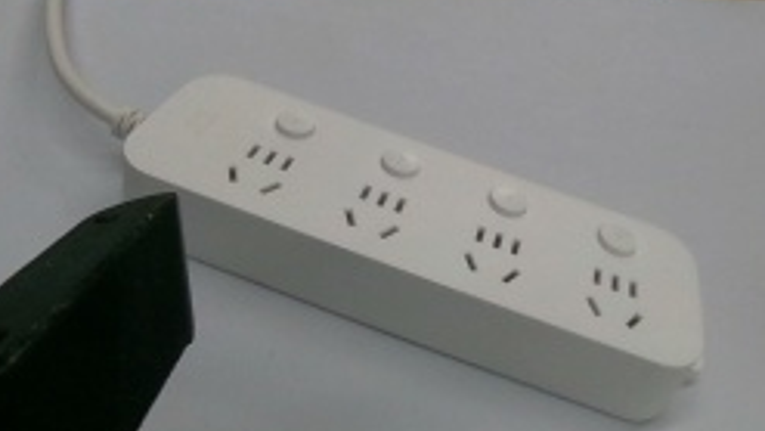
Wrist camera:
(1) How much length does the power strip have?
Solution: 8 inches
